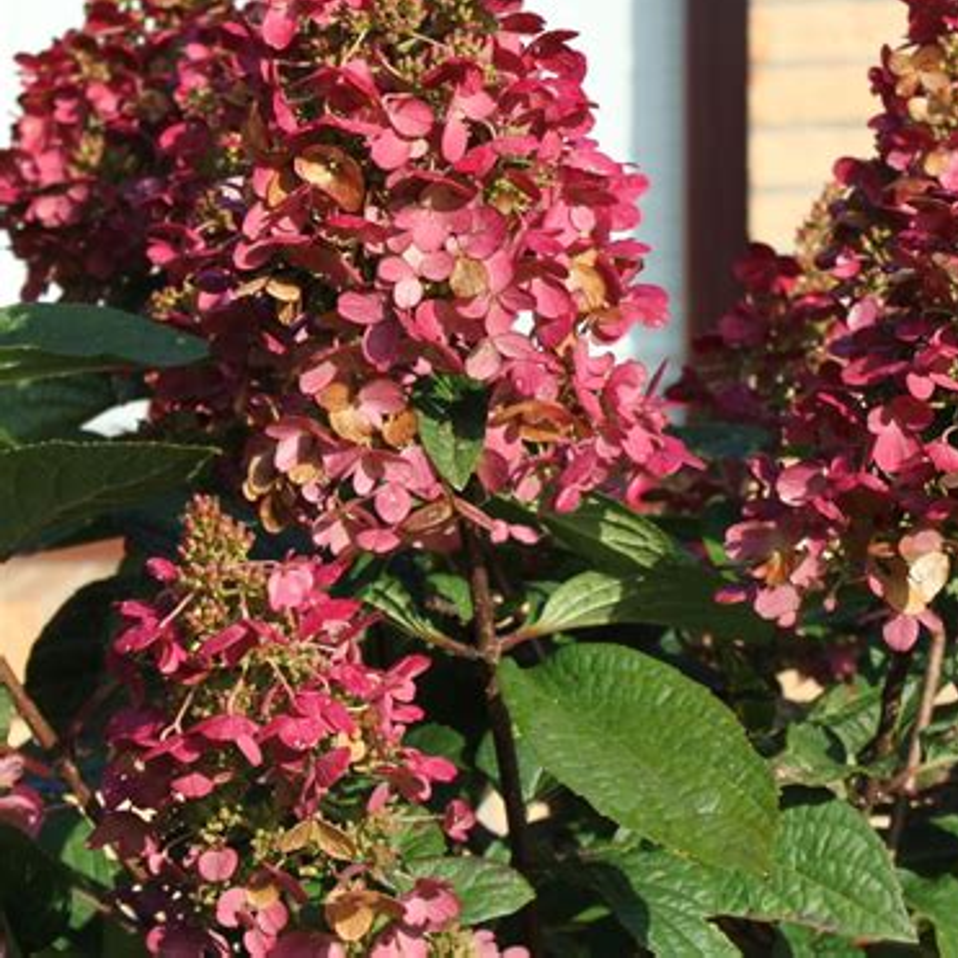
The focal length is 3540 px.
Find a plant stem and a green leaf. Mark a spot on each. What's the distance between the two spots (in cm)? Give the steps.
Plant stem: at (917, 734), depth ≈ 147.4 cm
Green leaf: at (796, 879), depth ≈ 140.7 cm
Offset across the image ≈ 7.4 cm
Depth offset = 147.4 - 140.7 = 6.7 cm
Distance = sqrt(offset across the image^2 + depth offset^2) = sqrt(7.4^2 + 6.7^2) = 10.0 cm
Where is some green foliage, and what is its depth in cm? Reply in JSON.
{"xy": [646, 752], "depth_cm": 134.6}
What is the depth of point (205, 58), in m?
1.67
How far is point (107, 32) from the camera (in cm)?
178.8
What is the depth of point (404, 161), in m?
1.31
